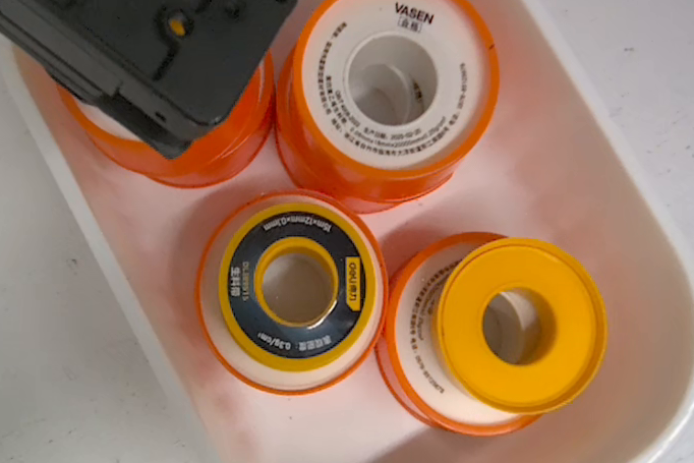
Grasp planning: width of the yellow spool at pixel (520, 314)?
Something like 5.7 cm.
